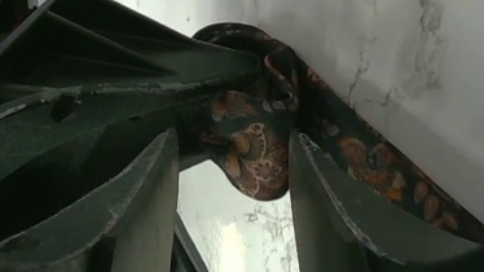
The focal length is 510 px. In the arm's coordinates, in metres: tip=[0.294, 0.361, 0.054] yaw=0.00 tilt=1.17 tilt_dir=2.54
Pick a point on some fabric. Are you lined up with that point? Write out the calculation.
Fabric: pixel (245, 128)
Going straight down, the gripper lands at: (234, 143)
Gap right in the picture ~ -0.019 m, ignoring height (the point only appears right of the landing spot because of the viewpoint)
Gap up in the picture ~ -0.005 m, ignoring height (the point only appears above the landing spot because of the viewpoint)
Picture right, in the arm's axes = (cos(yaw), sin(yaw)) = (cos(0.00), sin(0.00)) = (1.000, 0.000)
Picture up, in the arm's axes = (-sin(yaw), cos(yaw)) = (0.000, 1.000)
Move = gap right * picture right + gap up * picture up = -0.019 * (1.000, 0.000) + (-0.005) * (0.000, 1.000) = (-0.019, -0.005) m
Target = tip + move = (0.294, 0.361) + (-0.019, -0.005) = (0.275, 0.356) m
Length of the move = sqrt((-0.019)**2 + (-0.005)**2) = 0.01965 m
Lined up (within 0.02 m)? 0.01965 < 0.02, so yes
